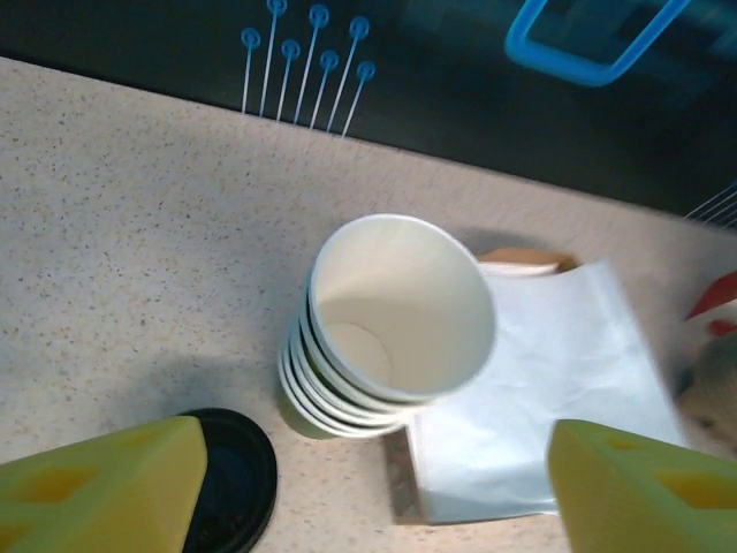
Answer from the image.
**What's the z-distance of the spot at pixel column 401, row 202 from the camera (centimetres)? Tell me briefly.**
The depth is 48.3 centimetres.

**What's the z-distance of the spot at pixel column 501, row 338 from the camera (centimetres)? Tell me briefly.**
The depth is 39.3 centimetres.

**What's the z-distance of the spot at pixel column 450, row 254 from the camera (centimetres)? Tell me briefly.**
The depth is 22.1 centimetres.

**What's the z-distance of the spot at pixel column 696, row 106 from the camera (centimetres)? Tell me briefly.**
The depth is 47.1 centimetres.

